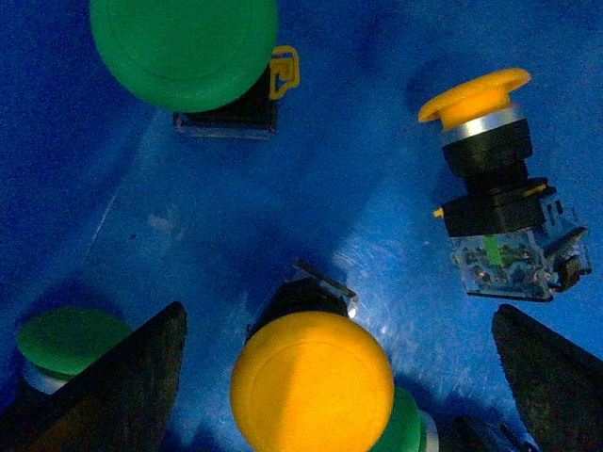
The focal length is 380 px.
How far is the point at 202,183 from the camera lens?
149 mm

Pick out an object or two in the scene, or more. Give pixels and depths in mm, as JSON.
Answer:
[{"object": "yellow button", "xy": [312, 381], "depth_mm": 83}]

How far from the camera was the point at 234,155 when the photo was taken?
5.87 inches

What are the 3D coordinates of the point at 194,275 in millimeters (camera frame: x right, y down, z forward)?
(-43, 18, 152)

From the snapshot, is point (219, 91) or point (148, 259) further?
point (148, 259)

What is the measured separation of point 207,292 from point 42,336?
0.06 metres

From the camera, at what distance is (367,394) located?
0.273 ft

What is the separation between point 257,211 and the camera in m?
0.15

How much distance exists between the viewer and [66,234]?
0.427 ft

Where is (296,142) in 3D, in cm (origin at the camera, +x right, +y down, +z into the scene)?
(-0.2, -3.6, 15.1)

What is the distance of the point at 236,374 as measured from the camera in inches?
3.40

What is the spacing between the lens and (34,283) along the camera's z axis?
0.12 m

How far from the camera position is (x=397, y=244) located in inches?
6.18

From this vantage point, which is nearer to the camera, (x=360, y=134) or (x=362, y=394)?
(x=362, y=394)

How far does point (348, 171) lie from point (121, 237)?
0.310 feet

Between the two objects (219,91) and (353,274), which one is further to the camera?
(353,274)

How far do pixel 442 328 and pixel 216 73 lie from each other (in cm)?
13.7
